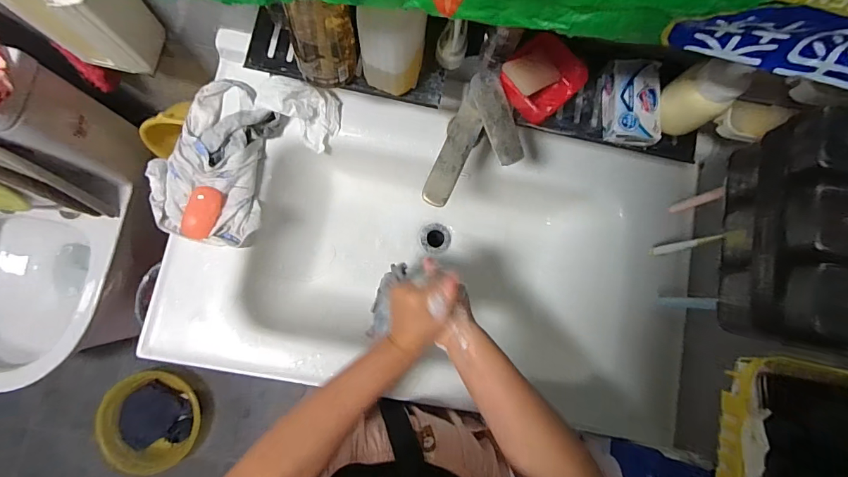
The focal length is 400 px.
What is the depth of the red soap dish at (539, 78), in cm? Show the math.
Opposite edges: (510, 104), (571, 50)
True size ≈ 10.2 cm
Size in pixels = sqrt((571 - 510)^2 + (104 - 50)^2) = 81 px
Distance = focal length * true size / size in pixels = 400 * 10.2 / 81 = 50.4 cm
